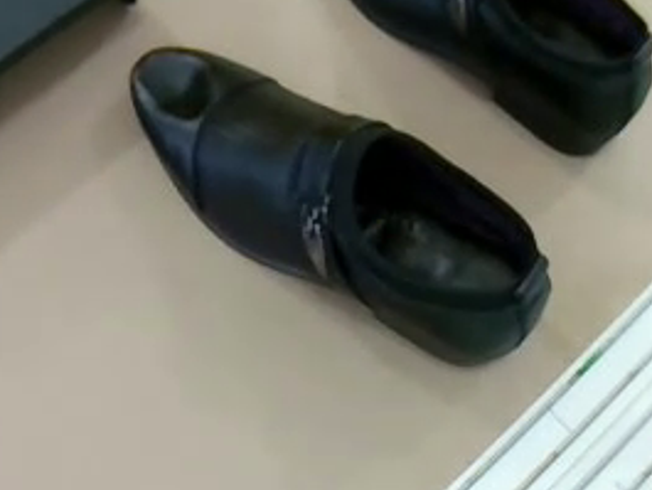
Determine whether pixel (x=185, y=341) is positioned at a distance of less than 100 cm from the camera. Yes.
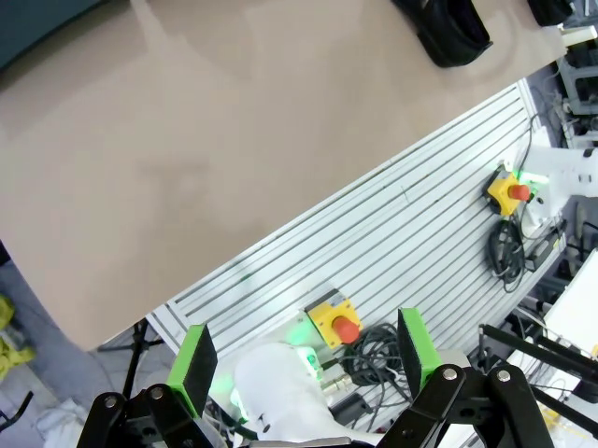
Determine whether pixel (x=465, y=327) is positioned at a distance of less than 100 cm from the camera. Yes.
